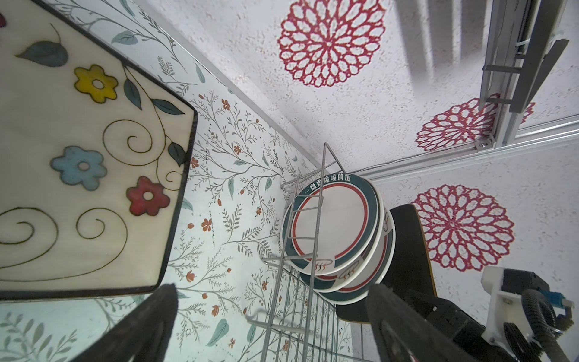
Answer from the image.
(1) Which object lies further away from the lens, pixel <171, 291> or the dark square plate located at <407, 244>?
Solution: the dark square plate located at <407, 244>
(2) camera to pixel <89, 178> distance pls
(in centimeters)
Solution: 18.0 centimeters
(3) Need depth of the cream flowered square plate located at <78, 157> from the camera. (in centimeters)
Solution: 17.8 centimeters
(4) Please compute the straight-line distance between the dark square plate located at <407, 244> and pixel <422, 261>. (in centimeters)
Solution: 3.8 centimeters
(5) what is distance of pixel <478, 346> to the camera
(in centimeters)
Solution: 22.8 centimeters
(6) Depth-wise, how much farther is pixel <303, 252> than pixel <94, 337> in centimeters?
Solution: 17.1 centimeters
